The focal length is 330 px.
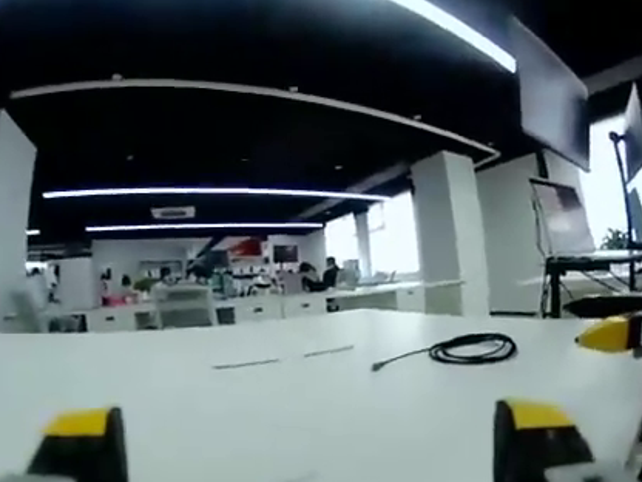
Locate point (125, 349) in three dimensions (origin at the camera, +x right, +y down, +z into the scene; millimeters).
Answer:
(-493, 271, 679)

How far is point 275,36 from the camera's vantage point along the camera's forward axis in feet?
7.58

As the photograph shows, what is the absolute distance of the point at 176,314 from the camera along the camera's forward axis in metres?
2.09

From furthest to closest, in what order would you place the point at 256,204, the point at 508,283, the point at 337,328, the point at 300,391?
the point at 256,204, the point at 508,283, the point at 337,328, the point at 300,391

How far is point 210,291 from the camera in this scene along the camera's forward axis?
2.13 m

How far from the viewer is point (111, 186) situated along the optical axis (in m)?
4.42

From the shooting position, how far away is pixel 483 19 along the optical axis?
6.316ft

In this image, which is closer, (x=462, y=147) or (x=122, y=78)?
(x=122, y=78)

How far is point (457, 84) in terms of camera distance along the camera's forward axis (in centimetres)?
315.9

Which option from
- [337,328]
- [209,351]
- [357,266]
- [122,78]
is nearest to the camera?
[209,351]

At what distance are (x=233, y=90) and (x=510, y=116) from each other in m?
3.65

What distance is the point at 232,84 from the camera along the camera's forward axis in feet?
8.91

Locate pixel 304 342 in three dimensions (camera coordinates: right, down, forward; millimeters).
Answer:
(-39, 249, 774)

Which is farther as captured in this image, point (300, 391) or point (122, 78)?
point (122, 78)

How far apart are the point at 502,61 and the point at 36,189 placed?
6.32 m

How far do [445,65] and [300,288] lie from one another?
9.928ft

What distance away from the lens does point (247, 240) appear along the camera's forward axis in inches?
244.85

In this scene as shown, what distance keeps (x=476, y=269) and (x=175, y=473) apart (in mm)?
5011

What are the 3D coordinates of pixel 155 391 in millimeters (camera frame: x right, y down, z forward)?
(-244, 221, 396)

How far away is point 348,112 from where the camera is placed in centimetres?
373.2

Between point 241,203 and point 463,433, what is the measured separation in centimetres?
613.7

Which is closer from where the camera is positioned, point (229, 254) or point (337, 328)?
point (337, 328)

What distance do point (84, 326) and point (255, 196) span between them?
428.7cm
